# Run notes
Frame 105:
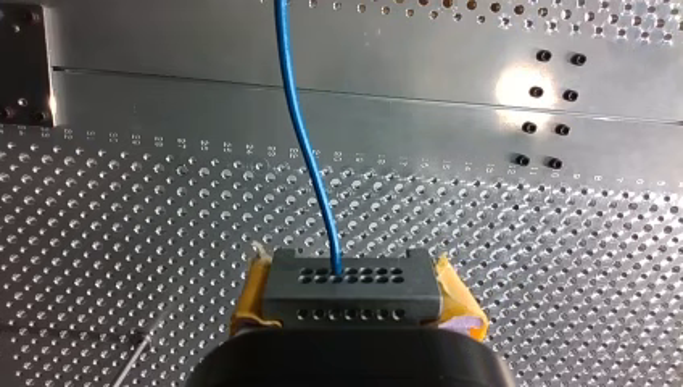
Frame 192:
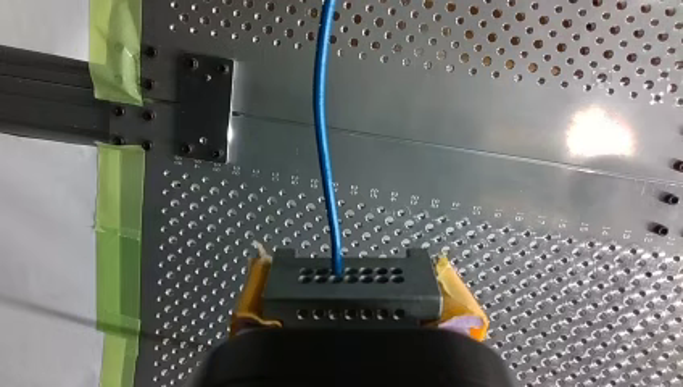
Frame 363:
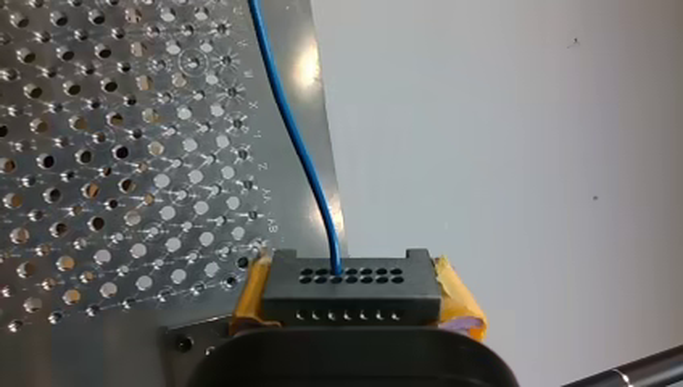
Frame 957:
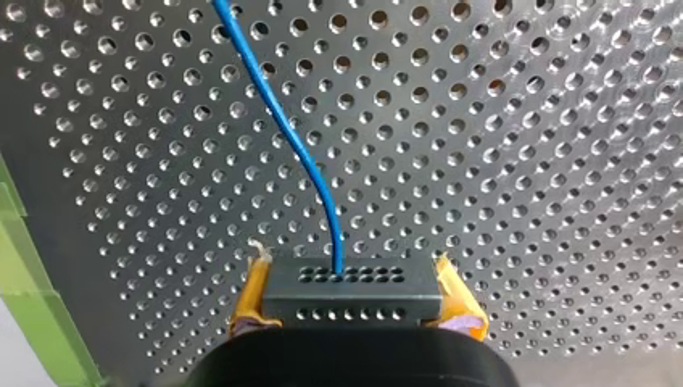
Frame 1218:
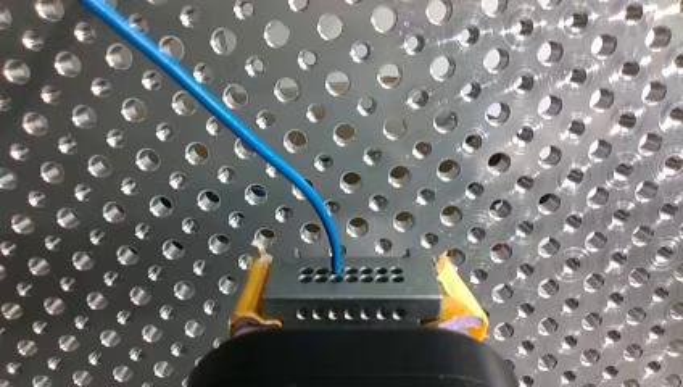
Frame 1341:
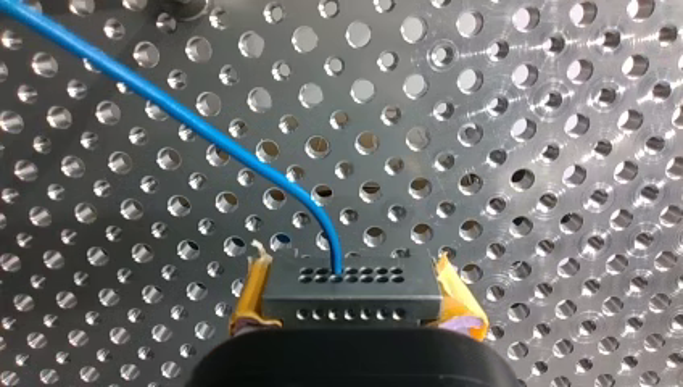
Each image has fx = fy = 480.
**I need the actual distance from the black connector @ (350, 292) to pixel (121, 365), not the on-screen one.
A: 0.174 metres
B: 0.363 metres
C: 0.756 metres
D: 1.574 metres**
A

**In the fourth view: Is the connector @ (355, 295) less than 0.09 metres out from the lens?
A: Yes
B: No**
B

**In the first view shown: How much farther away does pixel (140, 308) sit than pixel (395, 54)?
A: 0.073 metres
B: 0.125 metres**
A

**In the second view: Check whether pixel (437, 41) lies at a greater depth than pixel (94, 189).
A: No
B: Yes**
A

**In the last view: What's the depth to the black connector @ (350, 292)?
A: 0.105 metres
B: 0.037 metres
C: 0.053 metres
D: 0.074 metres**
A

